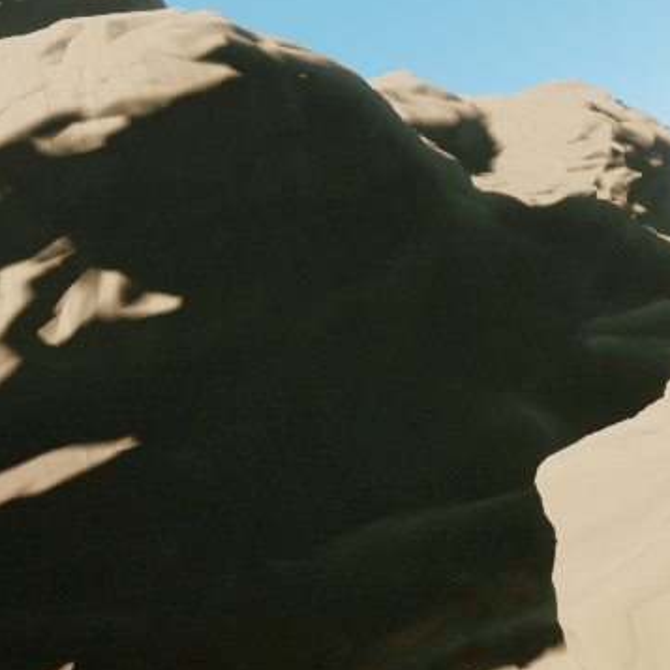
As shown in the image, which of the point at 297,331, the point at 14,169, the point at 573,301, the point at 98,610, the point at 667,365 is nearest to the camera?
the point at 98,610

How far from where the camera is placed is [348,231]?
34.5 m

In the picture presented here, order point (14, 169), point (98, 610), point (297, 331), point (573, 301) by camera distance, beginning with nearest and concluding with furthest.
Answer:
point (98, 610) → point (14, 169) → point (297, 331) → point (573, 301)

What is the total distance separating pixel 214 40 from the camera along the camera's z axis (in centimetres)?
3231

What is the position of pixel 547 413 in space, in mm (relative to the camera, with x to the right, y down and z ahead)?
(12623, 4457, 36927)

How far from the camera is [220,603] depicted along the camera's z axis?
25.1 metres

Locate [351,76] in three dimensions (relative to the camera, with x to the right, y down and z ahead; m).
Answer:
(1.15, -17.70, 38.91)

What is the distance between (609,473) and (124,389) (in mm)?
20143

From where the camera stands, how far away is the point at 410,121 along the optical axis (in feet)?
220

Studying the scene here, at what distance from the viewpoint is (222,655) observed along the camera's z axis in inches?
965

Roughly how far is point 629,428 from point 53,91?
94.6ft

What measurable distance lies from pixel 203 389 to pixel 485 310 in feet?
69.4

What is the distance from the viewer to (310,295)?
32.7 metres

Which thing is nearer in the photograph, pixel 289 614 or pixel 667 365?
pixel 289 614

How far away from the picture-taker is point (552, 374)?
137 feet

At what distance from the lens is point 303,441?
1152 inches

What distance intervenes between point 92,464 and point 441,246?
25.8 m

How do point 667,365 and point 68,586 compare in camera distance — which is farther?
point 667,365

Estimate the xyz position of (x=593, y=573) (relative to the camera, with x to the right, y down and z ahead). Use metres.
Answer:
(4.26, 3.84, 10.57)

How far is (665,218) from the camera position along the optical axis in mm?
67785

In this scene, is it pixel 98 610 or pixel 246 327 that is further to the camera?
pixel 246 327

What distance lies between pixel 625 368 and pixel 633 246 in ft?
74.6

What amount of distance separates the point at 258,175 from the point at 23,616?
74.8 ft
